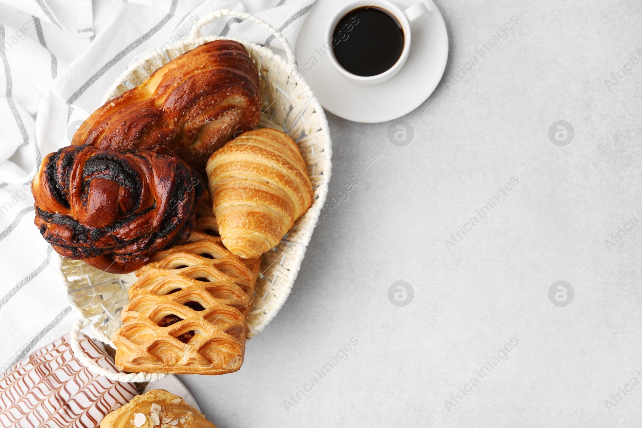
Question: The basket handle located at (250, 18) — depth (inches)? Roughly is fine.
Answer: Approximately 21in.

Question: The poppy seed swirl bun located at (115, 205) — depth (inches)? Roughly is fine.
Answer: Approximately 18in.

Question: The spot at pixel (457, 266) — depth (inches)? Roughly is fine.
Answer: Approximately 24in.

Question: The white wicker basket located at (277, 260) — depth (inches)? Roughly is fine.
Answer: Approximately 22in.

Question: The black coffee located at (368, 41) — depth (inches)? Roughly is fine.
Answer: Approximately 22in.

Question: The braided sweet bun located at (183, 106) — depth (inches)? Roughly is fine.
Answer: Approximately 19in.

